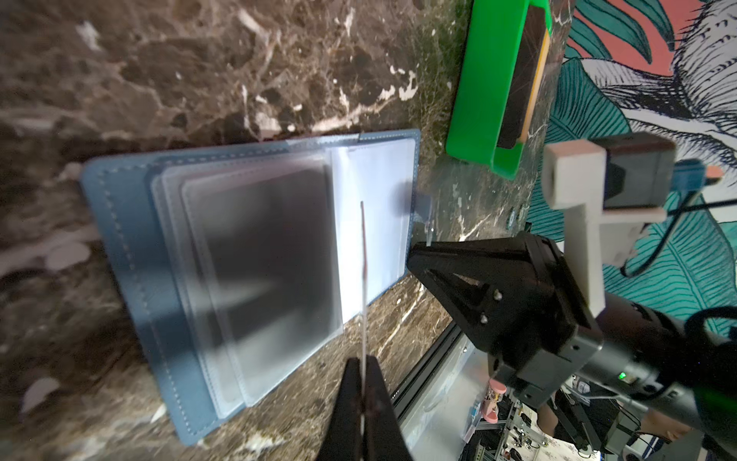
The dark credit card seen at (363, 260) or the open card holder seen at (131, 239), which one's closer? The open card holder sits closer.
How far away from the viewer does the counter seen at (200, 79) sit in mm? Roughly 81 mm from the viewpoint.
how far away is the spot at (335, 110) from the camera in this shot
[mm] 122 mm.
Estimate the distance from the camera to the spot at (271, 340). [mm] 115 mm.
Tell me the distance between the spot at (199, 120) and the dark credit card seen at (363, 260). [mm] Close to 103 mm.
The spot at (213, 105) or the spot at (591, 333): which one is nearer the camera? That's the spot at (213, 105).
